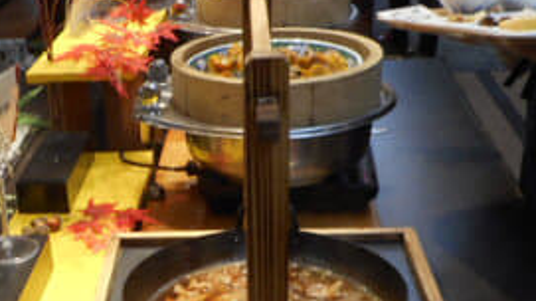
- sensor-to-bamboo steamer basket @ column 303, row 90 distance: 1.60 meters
